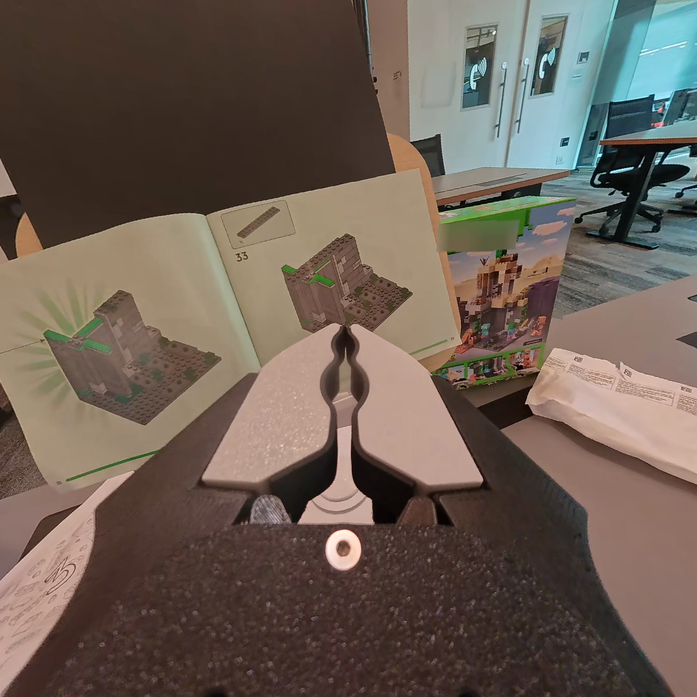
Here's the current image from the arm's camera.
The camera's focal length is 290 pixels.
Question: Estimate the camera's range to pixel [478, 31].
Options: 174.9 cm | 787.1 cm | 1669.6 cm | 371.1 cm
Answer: 371.1 cm

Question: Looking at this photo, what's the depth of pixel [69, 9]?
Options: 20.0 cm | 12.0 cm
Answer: 20.0 cm

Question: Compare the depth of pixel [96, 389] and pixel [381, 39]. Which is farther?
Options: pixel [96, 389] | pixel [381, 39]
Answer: pixel [381, 39]

